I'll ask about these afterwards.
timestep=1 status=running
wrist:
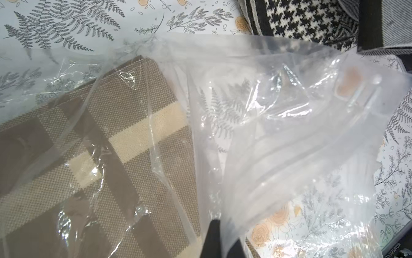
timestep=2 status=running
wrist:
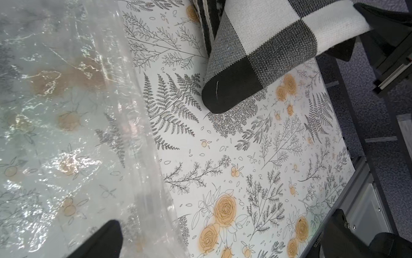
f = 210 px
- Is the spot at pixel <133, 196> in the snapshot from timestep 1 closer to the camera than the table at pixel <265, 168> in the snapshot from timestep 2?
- Yep
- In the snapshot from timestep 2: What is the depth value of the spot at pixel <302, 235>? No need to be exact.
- About 15 inches
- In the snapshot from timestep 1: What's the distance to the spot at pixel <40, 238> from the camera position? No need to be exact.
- About 9 inches
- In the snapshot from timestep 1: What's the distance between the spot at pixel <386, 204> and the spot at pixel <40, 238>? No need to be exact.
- About 20 inches
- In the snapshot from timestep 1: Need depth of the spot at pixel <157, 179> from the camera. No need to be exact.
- About 10 inches
